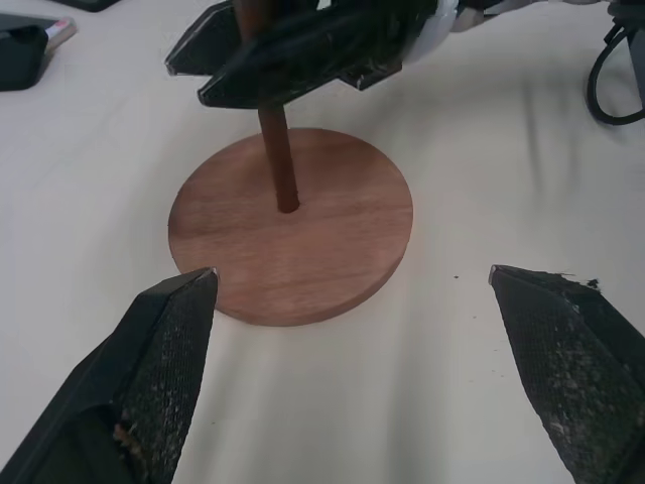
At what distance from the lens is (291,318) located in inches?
7.70

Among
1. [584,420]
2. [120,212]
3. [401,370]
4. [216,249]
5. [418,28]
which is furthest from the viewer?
[120,212]

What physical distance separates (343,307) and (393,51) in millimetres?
118

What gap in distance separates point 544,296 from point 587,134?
24.7 centimetres

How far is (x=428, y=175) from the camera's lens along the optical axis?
256 mm

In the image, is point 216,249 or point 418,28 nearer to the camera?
point 418,28

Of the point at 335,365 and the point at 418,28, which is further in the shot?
the point at 335,365

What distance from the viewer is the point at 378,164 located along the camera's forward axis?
0.249 metres

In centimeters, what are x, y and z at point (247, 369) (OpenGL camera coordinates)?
(-3.6, -6.1, -19.1)

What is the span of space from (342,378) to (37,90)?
0.383 metres

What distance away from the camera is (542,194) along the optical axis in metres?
0.241

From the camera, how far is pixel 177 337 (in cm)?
7.6

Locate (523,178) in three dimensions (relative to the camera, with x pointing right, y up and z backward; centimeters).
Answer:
(12.7, 4.1, -24.9)

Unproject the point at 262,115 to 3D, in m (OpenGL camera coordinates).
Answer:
(-0.025, 0.053, -0.163)

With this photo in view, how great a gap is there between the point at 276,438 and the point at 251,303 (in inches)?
2.52

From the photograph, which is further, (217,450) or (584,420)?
(217,450)

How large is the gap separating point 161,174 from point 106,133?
7.8 cm

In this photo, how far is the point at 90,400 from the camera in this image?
0.185 feet

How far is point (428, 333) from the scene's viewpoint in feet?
0.639

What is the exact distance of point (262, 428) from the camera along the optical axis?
0.570 feet

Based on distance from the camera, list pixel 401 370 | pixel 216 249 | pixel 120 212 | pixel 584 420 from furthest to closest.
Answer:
pixel 120 212, pixel 216 249, pixel 401 370, pixel 584 420

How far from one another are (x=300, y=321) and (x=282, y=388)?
0.033 meters

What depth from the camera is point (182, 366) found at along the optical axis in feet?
0.254
